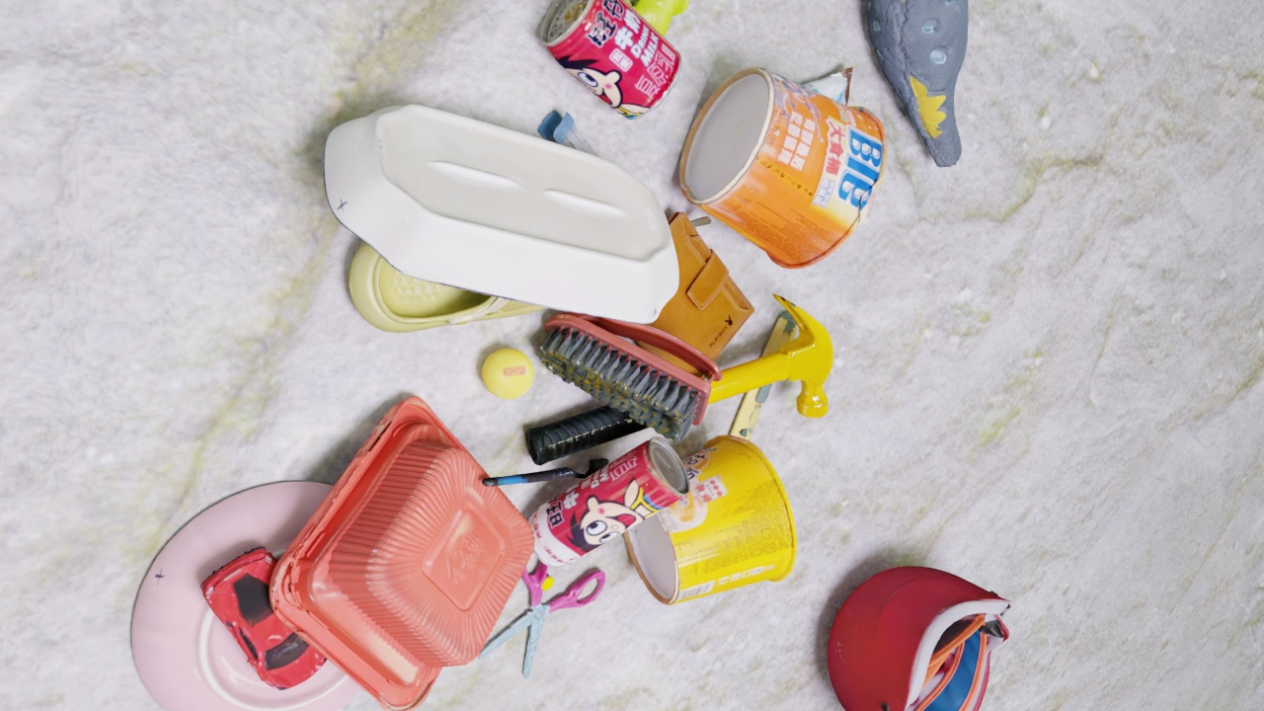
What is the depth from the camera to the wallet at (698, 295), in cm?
79.7
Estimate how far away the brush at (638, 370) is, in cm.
72.1
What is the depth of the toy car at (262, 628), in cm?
60.0
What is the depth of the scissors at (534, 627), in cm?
78.5
